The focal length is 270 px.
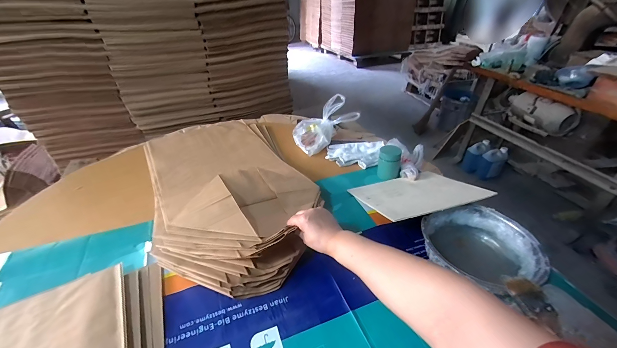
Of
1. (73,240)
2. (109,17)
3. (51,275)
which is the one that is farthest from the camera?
(109,17)

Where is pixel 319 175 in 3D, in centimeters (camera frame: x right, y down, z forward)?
(3.8, 0.6, 89.2)

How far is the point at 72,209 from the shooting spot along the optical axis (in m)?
0.73

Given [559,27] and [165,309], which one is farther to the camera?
[559,27]

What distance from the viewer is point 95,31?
981 millimetres

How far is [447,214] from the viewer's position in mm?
629

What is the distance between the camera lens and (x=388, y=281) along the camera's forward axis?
355 mm

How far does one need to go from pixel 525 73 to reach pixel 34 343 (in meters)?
2.32

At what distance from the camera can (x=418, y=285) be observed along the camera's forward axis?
0.32 metres

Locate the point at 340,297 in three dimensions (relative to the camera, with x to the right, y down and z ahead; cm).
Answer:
(6.2, 23.6, 51.3)

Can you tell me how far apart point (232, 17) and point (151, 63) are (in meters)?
0.39

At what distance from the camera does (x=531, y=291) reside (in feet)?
1.42

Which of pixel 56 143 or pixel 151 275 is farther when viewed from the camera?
pixel 56 143

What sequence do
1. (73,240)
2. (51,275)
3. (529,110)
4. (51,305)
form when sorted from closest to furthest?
(51,305) < (51,275) < (73,240) < (529,110)

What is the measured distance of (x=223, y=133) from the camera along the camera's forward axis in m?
1.03

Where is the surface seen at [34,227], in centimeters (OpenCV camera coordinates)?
(-67.3, 13.0, 65.8)

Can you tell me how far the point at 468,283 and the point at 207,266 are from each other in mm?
436

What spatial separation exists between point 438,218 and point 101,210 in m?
0.89

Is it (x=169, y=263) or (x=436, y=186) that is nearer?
(x=169, y=263)

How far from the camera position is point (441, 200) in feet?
2.12

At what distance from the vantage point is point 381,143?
97.6 centimetres

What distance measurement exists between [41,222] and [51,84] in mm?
694

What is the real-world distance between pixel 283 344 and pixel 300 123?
2.514ft
